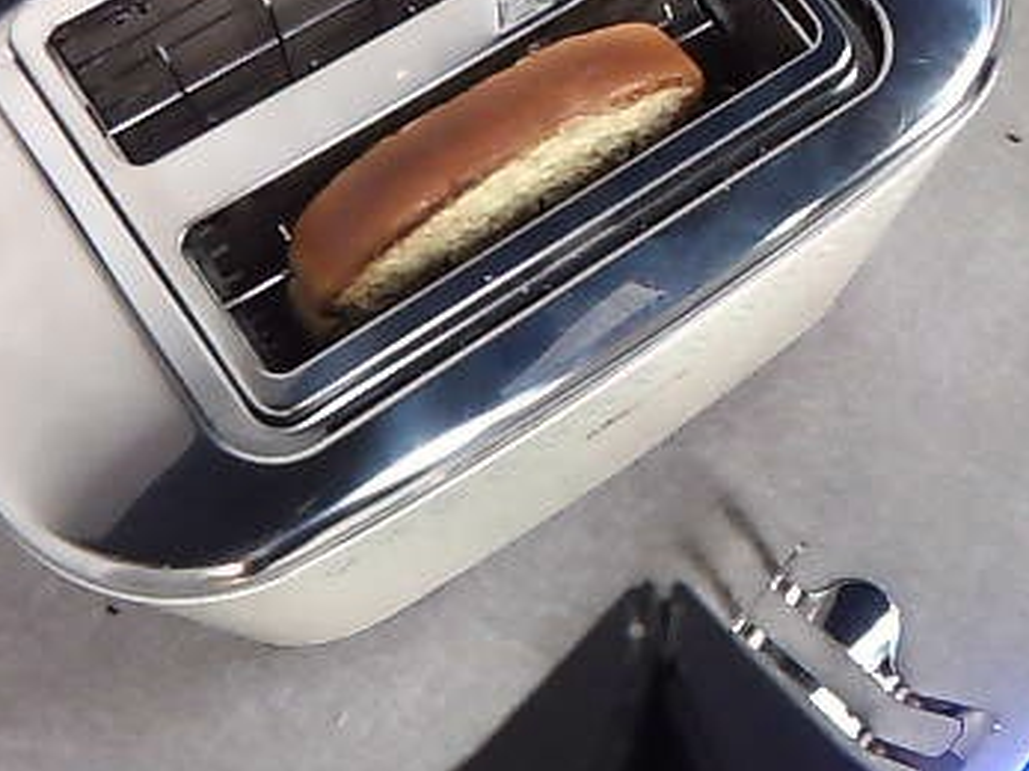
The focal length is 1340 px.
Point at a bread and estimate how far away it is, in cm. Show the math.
Position in the image: (547, 126)
Edges: (294, 280), (674, 43)
Size in pixels = sqrt((674 - 294)^2 + (280 - 43)^2) = 448 px
True size: about 9.2 cm
Distance = focal length * true size / size in pixels = 1340 * 9.2 / 448 = 27.5 cm
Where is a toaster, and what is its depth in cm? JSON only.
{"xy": [78, 126], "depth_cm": 27.3}
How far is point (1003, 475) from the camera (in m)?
0.46
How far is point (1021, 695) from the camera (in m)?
0.44
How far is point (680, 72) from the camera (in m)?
0.28
